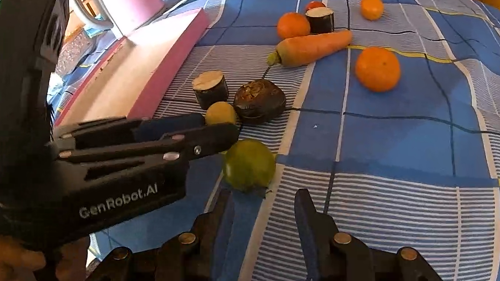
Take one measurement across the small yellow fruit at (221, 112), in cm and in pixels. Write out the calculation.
Real size ≈ 2.3 cm
Opposite edges: (205, 113), (235, 112)
Size in the image = sqrt((235 - 205)^2 + (113 - 112)^2) = 30 px
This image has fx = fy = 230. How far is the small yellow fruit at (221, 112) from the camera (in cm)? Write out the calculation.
Depth = focal length * real size / size in the image = 230 * 2.3 / 30 = 17.6 cm
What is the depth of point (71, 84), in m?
0.38
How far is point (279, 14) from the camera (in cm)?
29.6
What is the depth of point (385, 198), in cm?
12.0
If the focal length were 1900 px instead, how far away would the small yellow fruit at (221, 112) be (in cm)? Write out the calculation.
Depth = focal length * real size / size in the image = 1900 * 2.3 / 30 = 145.7 cm
